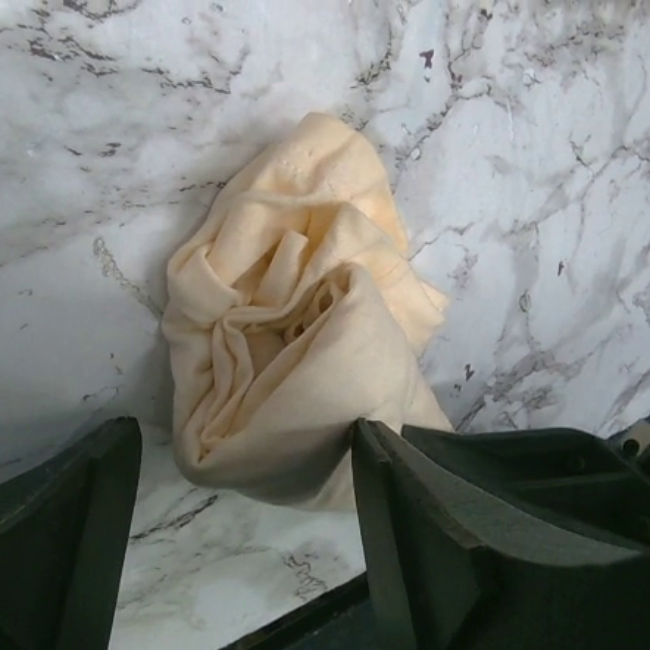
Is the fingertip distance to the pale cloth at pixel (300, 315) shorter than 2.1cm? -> no
